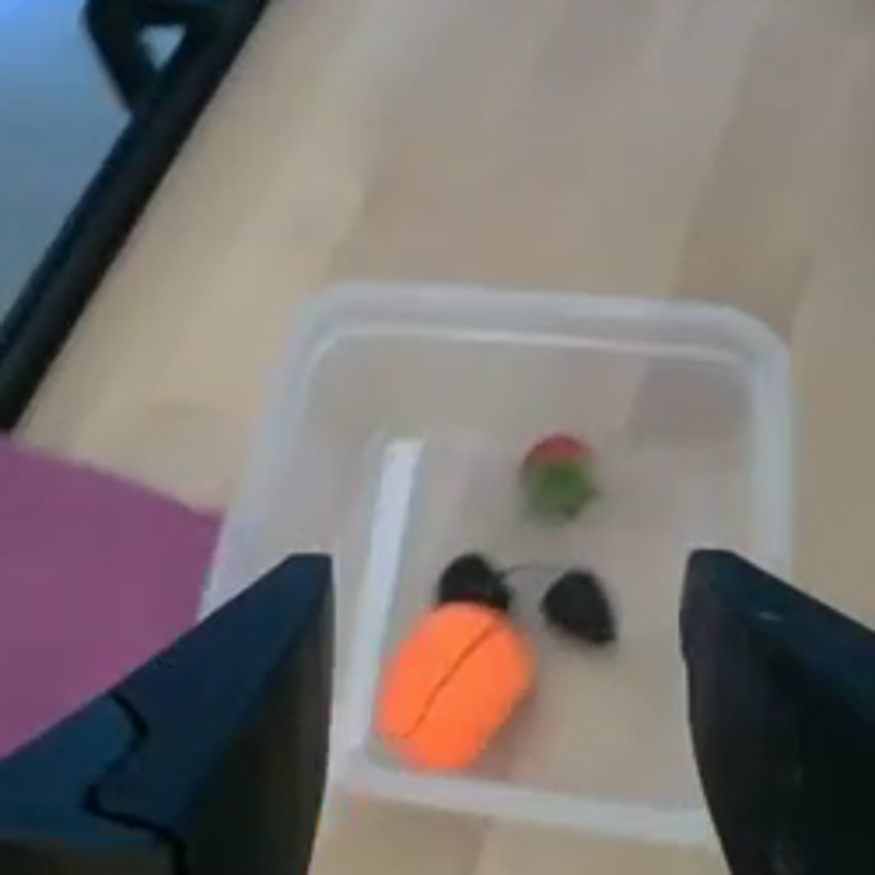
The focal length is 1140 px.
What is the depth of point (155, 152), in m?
0.53
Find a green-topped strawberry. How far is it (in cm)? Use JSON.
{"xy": [561, 460], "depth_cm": 41.1}
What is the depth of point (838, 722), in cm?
7.3
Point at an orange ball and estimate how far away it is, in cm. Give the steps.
Pixel: (460, 670)
Edge pixels: (401, 753), (503, 615)
Span in the image = sqrt((503 - 401)^2 + (753 - 615)^2) = 172 px
Physical span ≈ 5.3 cm
Distance = focal length * physical span / span in the image = 1140 * 5.3 / 172 = 35.1 cm
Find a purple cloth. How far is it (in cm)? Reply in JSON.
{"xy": [57, 575], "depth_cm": 42.0}
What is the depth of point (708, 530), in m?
0.40
